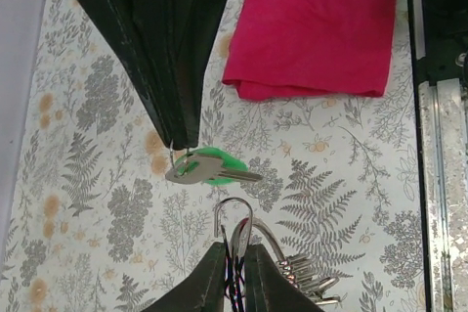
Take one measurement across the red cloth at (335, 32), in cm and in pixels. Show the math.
Real size ≈ 20.7 cm
Edges: (234, 32), (392, 32)
Size in the image = 392 - 234 = 158 px
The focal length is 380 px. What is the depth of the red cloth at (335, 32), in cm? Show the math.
Distance = focal length × real size / size in the image = 380 × 20.7 / 158 = 49.8 cm
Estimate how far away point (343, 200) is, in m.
0.44
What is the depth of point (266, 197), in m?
0.48
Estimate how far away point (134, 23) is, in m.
0.12
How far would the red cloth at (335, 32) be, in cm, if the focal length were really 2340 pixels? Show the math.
Distance = focal length × real size / size in the image = 2340 × 20.7 / 158 = 306.6 cm
